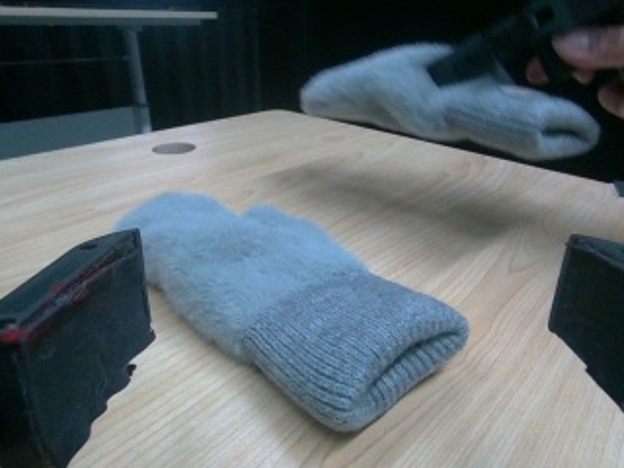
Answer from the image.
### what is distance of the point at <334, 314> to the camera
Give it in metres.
around 0.178 metres

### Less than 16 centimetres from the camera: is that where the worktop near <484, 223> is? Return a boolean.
false

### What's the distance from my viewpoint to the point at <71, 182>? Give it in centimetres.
around 39.9 centimetres

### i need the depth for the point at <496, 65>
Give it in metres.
around 0.271 metres

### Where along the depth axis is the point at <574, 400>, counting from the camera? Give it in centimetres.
around 18.1 centimetres

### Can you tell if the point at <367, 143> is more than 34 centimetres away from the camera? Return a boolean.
true

